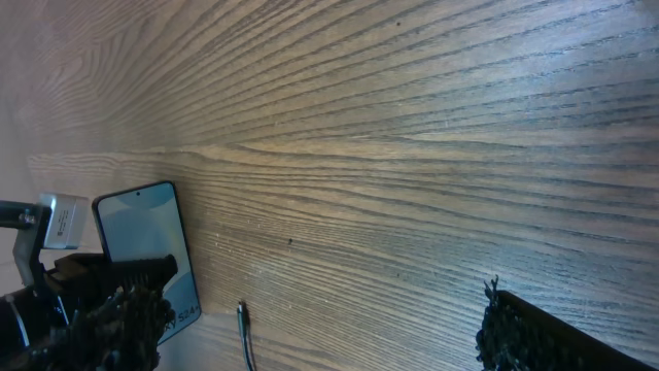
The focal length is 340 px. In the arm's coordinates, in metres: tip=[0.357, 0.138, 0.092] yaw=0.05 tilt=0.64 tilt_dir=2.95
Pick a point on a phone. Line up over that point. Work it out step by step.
Phone: pixel (136, 212)
Going straight down, the gripper lands at: (442, 208)
Gap right in the image ≈ -0.266 m
Gap up in the image ≈ -0.054 m
Image right, in the arm's axes = (cos(yaw), sin(yaw)) = (cos(0.05), sin(0.05)) = (0.999, 0.050)
Image up, in the arm's axes = (-sin(yaw), cos(yaw)) = (-0.050, 0.999)
Move = gap right × image right + gap up × image up = -0.266 × (0.999, 0.050) + (-0.054) × (-0.050, 0.999) = (-0.263, -0.067) m
New position = tip + move = (0.357, 0.138) + (-0.263, -0.067) = (0.094, 0.071) m
Distance to move = √((-0.263)² + (-0.067)²) = 0.271 m
Lined up before the move (within 0.02 m)? 0.271 ≥ 0.02, so no
